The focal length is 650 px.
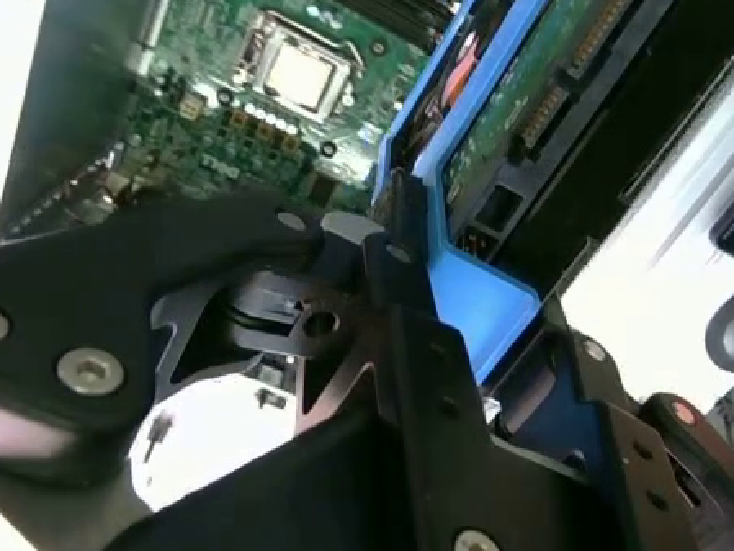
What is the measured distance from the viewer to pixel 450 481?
0.070 meters

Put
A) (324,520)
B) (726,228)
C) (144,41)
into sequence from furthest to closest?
(726,228) → (144,41) → (324,520)

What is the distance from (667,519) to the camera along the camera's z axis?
0.260 ft

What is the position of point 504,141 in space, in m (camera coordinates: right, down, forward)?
(0.028, -0.027, 0.131)

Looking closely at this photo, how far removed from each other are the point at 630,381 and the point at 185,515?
1.764ft

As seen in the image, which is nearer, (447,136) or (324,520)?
(324,520)

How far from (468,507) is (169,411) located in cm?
55.8

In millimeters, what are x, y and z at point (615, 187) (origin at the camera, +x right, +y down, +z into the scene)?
(50, -18, 127)

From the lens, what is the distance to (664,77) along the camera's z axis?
4.58 inches

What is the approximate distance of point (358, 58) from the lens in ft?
1.332

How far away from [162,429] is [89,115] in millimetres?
302

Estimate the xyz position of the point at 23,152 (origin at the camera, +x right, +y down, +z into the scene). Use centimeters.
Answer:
(-16.3, -5.8, 32.0)

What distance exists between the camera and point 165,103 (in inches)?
17.06

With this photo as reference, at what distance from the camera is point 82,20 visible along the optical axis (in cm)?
31.7

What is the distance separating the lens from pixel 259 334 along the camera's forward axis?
106 mm

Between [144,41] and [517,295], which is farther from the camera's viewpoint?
[144,41]

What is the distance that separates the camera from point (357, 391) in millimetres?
93

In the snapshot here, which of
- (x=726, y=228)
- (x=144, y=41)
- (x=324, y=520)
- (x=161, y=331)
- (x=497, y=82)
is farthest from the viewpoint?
(x=726, y=228)

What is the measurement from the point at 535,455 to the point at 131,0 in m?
0.365

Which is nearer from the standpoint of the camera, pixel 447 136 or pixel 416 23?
pixel 447 136

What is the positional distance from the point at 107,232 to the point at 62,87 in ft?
0.924

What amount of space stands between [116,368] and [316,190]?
38.9 centimetres

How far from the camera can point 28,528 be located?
0.063 meters
